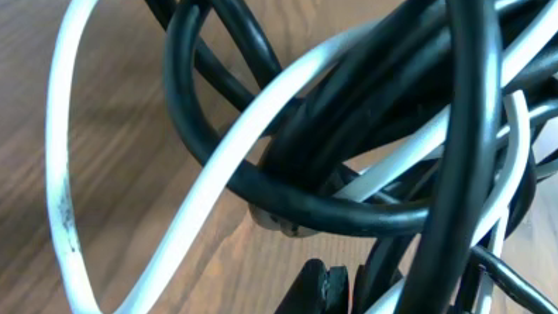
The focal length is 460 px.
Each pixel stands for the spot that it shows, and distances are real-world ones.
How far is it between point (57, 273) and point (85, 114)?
0.10 meters

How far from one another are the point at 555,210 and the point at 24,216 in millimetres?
397

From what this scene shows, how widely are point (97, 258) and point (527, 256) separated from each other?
0.29m

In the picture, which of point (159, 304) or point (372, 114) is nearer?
point (372, 114)

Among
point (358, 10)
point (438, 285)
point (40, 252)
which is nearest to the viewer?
point (438, 285)

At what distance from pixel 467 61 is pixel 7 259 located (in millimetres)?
214

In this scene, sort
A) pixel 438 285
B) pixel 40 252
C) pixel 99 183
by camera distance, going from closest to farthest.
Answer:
1. pixel 438 285
2. pixel 40 252
3. pixel 99 183

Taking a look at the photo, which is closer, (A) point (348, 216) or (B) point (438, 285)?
(B) point (438, 285)

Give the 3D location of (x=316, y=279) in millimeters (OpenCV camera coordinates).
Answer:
(7, 22, 84)

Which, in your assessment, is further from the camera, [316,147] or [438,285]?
[316,147]

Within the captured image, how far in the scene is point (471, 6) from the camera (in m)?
0.06

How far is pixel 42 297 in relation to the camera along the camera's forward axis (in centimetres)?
20.6

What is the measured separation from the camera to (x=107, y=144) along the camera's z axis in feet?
0.89

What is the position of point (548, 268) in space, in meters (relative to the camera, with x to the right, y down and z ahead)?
(0.205, 0.086, 0.327)

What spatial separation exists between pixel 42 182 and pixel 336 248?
0.512 feet

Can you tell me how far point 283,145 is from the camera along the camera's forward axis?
0.09 meters

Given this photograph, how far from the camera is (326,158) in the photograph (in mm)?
88

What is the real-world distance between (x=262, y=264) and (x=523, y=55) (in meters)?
0.20

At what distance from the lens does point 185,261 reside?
23.8 cm

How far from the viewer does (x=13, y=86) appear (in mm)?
275

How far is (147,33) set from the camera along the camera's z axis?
13.87 inches

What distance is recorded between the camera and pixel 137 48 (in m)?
0.34

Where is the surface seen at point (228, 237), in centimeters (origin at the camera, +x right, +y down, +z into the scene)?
(-2.5, 4.2, 25.5)
